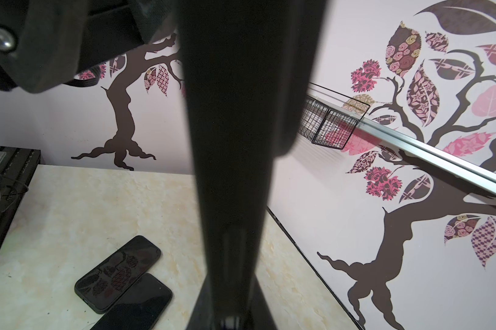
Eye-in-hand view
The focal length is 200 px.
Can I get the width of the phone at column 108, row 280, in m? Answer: It measures about 0.071 metres.
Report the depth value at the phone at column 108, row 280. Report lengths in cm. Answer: Close to 37.3 centimetres.
